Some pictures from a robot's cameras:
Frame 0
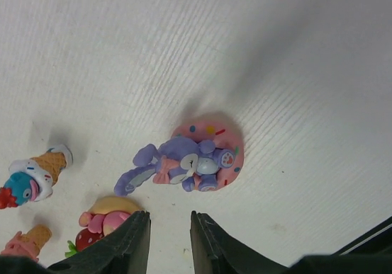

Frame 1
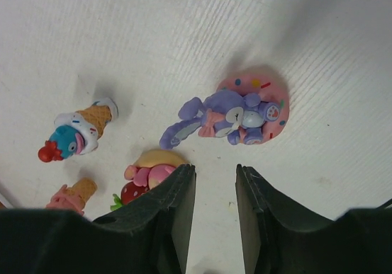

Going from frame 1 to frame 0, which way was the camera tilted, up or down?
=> up
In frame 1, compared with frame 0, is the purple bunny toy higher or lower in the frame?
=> higher
